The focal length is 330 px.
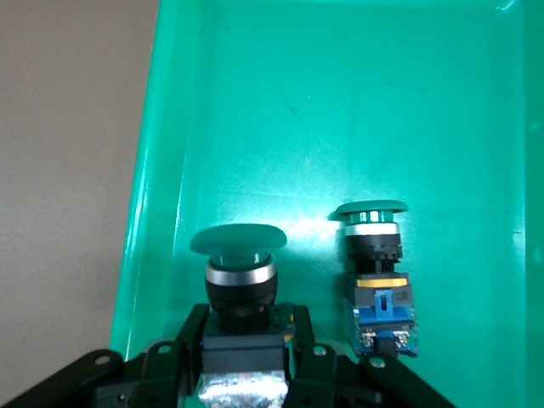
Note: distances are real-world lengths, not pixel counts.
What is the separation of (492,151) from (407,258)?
0.087 metres

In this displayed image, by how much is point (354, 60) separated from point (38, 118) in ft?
0.706

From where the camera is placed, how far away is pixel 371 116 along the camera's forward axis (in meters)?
0.210

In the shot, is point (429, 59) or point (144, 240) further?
point (429, 59)

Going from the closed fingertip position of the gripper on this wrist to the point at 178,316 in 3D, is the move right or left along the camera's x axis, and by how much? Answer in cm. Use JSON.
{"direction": "left", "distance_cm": 4.7}

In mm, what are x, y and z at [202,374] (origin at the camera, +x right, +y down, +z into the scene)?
(-26, 63, 121)

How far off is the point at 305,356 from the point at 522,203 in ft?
0.569

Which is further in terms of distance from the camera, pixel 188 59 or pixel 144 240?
pixel 188 59

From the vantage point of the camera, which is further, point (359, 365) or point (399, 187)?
point (399, 187)

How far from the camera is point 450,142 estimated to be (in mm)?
206

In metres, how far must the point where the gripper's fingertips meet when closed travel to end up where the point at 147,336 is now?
0.067

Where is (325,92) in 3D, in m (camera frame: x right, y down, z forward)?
(0.033, -0.074, 0.213)

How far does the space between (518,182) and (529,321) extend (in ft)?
0.271

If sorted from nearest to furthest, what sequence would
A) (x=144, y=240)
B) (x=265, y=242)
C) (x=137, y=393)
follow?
(x=137, y=393) < (x=265, y=242) < (x=144, y=240)

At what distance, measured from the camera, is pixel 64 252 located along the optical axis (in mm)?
207

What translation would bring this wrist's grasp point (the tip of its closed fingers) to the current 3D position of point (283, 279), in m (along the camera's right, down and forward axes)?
(0.016, -0.015, 0.036)

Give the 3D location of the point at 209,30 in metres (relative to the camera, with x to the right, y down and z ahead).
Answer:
(-0.044, -0.119, 0.221)

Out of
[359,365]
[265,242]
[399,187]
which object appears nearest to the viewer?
[359,365]

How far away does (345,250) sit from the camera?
200 mm

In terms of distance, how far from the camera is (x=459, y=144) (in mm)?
206

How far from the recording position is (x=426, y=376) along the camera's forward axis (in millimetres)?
189

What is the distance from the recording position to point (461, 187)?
0.202m

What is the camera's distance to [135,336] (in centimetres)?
17.8

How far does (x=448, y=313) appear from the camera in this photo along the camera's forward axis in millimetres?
193

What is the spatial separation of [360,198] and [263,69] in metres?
0.106

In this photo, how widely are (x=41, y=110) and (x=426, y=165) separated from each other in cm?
25.6

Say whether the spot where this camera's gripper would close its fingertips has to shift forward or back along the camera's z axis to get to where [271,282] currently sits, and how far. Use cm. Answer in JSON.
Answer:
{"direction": "back", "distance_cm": 3.6}
